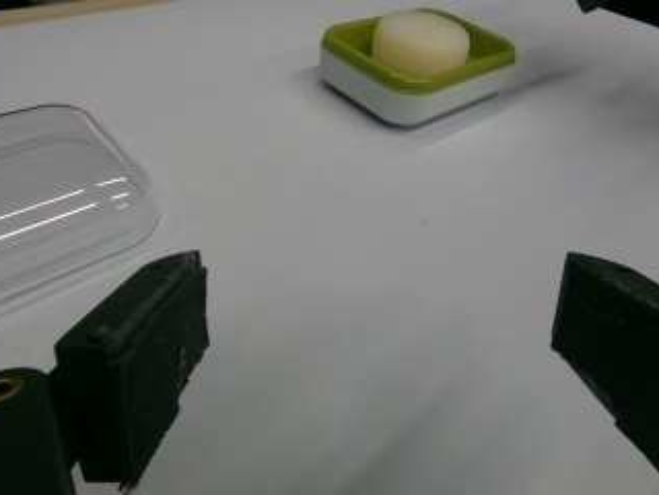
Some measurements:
The photo places the lid at (7,217) at a depth of 20.6 centimeters.
The spot at (382,122) appears at a camera distance of 30.4 centimeters.
Between the spot at (244,331) and the spot at (66,110), the one closer to the camera is the spot at (244,331).
